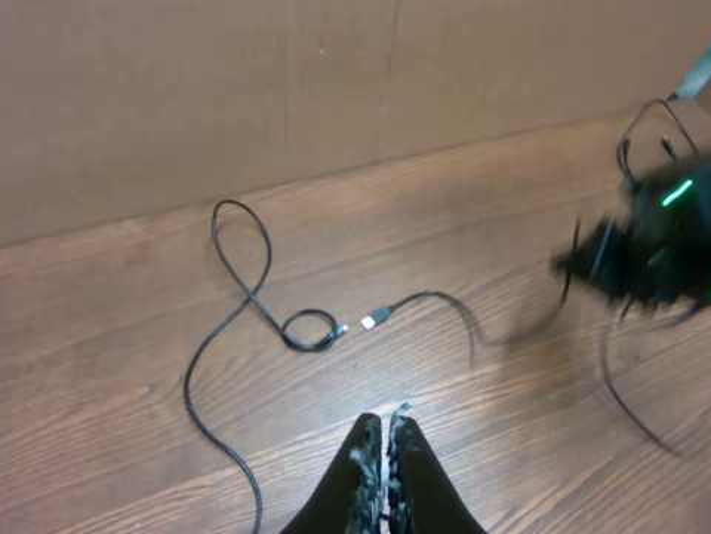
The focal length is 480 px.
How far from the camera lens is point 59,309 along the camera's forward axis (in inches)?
25.05

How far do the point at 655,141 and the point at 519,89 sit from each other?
33.9cm

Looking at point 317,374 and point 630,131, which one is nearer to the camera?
point 317,374

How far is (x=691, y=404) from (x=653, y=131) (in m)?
0.561

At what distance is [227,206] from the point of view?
740mm

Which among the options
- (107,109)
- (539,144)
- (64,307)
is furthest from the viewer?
(539,144)

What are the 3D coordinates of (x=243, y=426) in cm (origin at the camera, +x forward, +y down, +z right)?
(57.3, 18.6, -12.9)

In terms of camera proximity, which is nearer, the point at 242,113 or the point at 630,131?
the point at 242,113

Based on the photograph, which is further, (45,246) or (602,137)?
(602,137)

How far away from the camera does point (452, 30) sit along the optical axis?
0.639 m

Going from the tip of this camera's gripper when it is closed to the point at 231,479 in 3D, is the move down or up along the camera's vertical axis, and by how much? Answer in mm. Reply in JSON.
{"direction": "down", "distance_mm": 201}

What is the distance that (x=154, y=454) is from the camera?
0.551 m

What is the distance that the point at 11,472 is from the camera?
0.535 meters

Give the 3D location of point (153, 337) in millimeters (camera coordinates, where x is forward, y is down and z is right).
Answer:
(624, 89, -252)

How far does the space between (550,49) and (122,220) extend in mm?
693

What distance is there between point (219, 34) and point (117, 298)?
1.160ft

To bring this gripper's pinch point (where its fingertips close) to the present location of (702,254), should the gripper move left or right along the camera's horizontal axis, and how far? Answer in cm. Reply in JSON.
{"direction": "right", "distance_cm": 26.4}

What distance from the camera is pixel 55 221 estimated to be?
678mm

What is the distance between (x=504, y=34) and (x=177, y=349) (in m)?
0.618

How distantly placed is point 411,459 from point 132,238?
2.320 feet

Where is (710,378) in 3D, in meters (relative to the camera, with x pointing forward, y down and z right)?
(0.639, 0.159, 0.502)

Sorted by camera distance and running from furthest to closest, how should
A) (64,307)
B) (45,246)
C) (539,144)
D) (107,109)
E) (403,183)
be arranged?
(539,144)
(403,183)
(45,246)
(64,307)
(107,109)

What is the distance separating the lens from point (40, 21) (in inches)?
18.70

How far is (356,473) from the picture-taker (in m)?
0.068

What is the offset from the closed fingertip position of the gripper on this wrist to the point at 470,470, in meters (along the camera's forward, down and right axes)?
(0.464, 0.207, 0.130)

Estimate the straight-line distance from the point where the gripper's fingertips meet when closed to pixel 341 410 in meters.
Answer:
0.514

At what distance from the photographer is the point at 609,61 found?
31.46 inches
